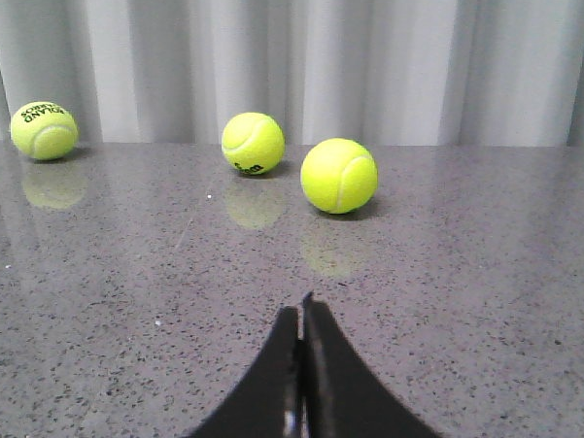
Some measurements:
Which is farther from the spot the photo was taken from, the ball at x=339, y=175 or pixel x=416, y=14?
pixel x=416, y=14

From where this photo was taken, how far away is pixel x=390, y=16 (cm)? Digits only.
60.2

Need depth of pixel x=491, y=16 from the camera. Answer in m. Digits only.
0.604

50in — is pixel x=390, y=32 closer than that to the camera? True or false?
true

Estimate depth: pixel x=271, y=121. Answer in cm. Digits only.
51.0

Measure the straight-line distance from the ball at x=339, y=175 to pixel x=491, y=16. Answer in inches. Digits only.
14.6

